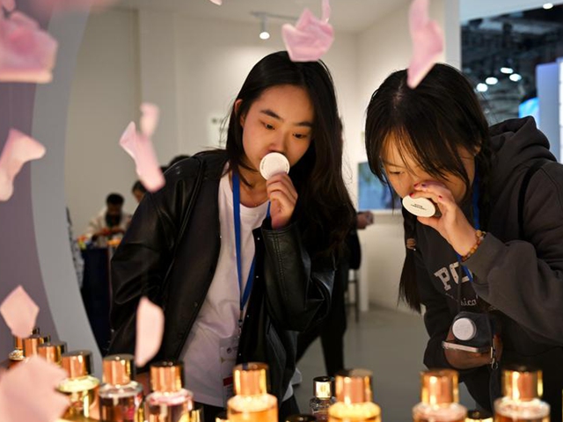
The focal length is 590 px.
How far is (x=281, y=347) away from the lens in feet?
3.38

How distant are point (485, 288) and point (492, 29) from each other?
6223 mm

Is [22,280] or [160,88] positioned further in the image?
[160,88]

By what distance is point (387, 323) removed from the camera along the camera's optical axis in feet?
6.55

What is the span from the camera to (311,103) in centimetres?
84

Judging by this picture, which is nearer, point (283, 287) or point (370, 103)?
point (370, 103)

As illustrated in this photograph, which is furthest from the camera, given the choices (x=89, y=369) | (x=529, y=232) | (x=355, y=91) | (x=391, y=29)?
(x=391, y=29)

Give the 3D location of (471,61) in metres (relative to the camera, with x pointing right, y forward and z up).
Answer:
(1.97, 6.05, 1.54)

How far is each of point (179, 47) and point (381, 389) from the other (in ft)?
14.1

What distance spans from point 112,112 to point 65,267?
4856 millimetres

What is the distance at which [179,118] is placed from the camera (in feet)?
18.9

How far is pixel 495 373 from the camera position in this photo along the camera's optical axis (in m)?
0.75

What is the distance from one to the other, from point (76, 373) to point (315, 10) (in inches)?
31.3

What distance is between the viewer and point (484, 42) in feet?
20.3

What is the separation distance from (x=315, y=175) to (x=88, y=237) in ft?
13.6

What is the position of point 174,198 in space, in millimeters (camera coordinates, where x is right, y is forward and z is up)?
(-175, 979, 21)

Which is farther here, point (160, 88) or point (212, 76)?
point (160, 88)

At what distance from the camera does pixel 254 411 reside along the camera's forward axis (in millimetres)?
468

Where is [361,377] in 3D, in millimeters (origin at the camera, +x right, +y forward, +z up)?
(62, 459, -130)

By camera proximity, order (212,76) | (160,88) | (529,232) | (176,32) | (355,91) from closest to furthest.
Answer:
(529,232) < (355,91) < (176,32) < (212,76) < (160,88)

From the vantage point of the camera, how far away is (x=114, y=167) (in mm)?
5970

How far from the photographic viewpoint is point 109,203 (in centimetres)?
489

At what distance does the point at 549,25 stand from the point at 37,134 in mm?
5926
